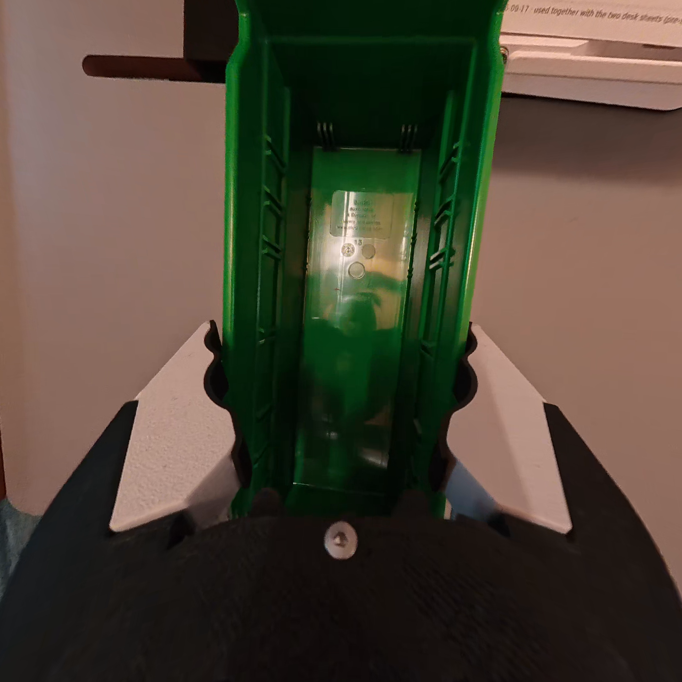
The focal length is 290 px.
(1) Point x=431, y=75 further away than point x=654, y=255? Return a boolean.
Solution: False
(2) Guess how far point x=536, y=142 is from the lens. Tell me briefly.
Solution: It's roughly 27.2 centimeters from the lens.
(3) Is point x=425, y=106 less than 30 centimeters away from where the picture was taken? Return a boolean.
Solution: True
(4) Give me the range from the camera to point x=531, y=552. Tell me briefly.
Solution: The camera is 5.2 centimeters from point x=531, y=552.
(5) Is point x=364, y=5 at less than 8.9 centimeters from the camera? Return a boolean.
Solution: False
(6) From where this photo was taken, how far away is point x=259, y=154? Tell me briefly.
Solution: 13.9 centimeters, roughly.
